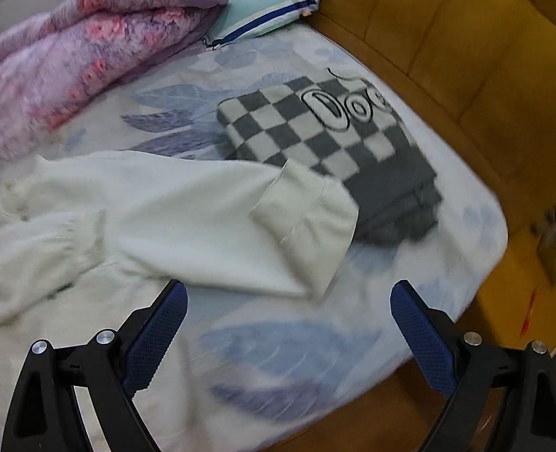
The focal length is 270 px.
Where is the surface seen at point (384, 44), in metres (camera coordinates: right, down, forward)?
(0.275, -0.470, 0.541)

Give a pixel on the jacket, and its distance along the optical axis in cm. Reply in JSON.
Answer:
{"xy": [114, 205], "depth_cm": 36.5}

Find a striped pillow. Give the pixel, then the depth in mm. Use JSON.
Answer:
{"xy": [261, 10], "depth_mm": 611}

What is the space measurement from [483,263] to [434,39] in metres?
0.495

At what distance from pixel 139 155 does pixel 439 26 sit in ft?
2.252

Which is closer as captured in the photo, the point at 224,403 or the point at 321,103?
the point at 224,403

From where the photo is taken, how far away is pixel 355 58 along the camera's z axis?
631mm

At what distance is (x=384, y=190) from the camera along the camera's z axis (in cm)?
37.8

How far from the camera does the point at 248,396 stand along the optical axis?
0.299 metres

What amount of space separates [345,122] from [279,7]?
0.545 m

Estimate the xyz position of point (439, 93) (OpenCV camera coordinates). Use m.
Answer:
(0.373, -0.301, 0.481)

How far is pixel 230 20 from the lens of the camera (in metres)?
0.613

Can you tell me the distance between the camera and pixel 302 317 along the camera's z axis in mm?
351

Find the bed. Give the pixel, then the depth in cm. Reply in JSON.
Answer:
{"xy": [266, 339], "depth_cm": 33.5}

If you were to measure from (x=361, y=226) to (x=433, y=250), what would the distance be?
0.517 feet

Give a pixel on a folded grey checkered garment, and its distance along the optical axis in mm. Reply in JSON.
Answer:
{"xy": [331, 131], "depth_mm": 407}

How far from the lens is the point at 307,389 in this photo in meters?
0.308

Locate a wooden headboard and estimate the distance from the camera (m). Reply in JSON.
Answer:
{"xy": [461, 36], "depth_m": 0.357}

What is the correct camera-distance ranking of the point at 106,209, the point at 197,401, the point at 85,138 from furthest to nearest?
the point at 85,138, the point at 106,209, the point at 197,401

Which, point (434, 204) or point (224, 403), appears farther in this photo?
point (434, 204)

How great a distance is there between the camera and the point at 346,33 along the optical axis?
0.623 m

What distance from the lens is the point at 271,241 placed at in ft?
1.201
